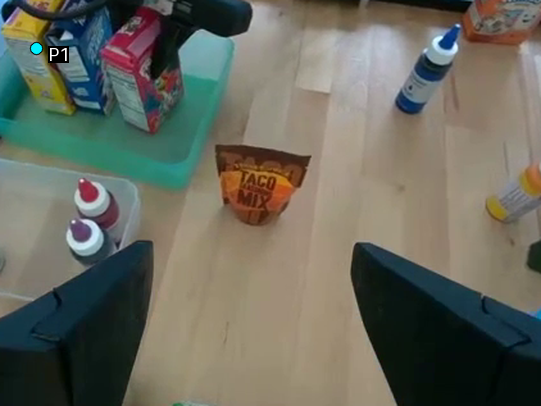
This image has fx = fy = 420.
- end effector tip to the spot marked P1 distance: 39.3cm
